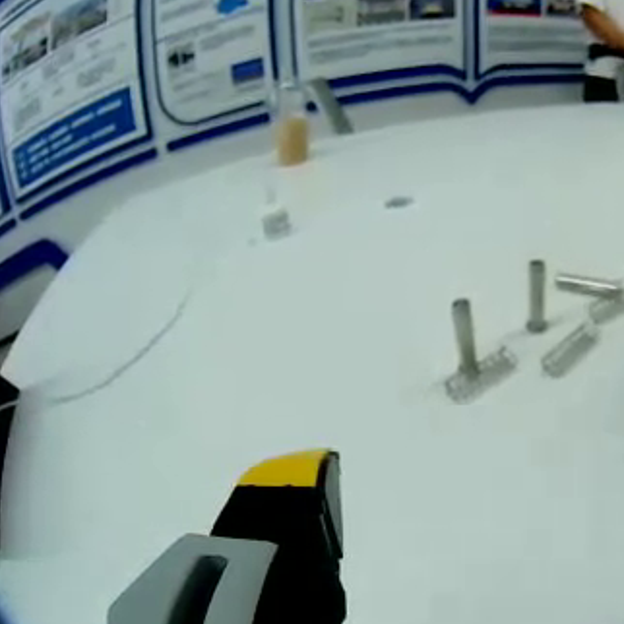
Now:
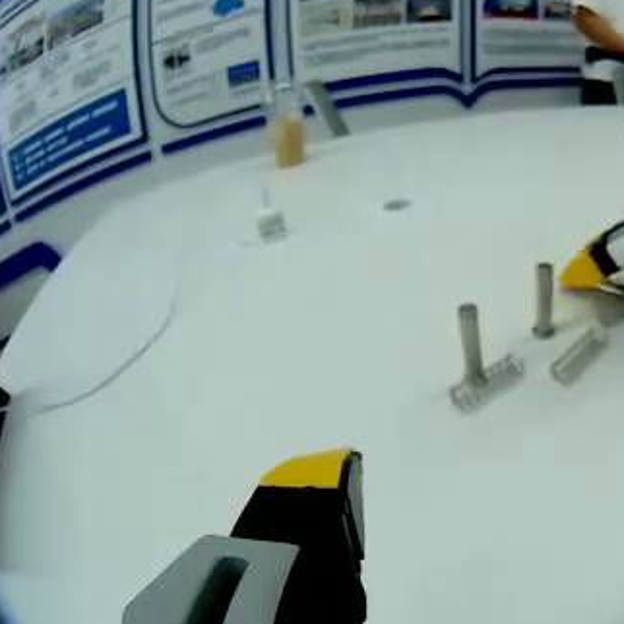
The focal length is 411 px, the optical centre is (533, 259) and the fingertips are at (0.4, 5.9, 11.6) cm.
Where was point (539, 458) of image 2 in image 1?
[529, 448]
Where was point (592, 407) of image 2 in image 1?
[585, 401]
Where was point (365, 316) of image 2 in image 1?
[364, 311]
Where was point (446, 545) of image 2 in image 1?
[435, 532]
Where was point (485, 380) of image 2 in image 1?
[478, 373]
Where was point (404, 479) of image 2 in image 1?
[396, 470]
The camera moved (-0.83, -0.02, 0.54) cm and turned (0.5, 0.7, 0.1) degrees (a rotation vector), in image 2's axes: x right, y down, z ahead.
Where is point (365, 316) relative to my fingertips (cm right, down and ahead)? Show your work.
In image 1: (364, 311)
Lens distortion: small
Without the rotation = (364, 311) rotated by (-0.5, -0.7, -0.1) degrees = (358, 315)
Shift in x = 358 - 365 = -7 px, too small to triangulate
Estimated depth ≈ 31.9 cm
Right of the camera ≈ -14.0 cm
Down from the camera ≈ 4.7 cm
From the fingertips = (right, down, depth) - fingertips = (-14.0, 4.7, 31.9) - (0.4, 5.9, 11.6) = (-14.4, -1.2, 20.3) cm
Between the fingers? no
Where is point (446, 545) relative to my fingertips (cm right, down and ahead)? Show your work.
In image 1: (435, 532)
Lens distortion: too large to triangulate
Estimated depth ≈ 16.0 cm
Right of the camera ≈ -4.2 cm
Down from the camera ≈ 13.8 cm
From the fingertips = (right, down, depth) - fingertips = (-4.2, 13.8, 16.0) - (0.4, 5.9, 11.6) = (-4.6, 7.9, 4.4) cm
Between the fingers? no
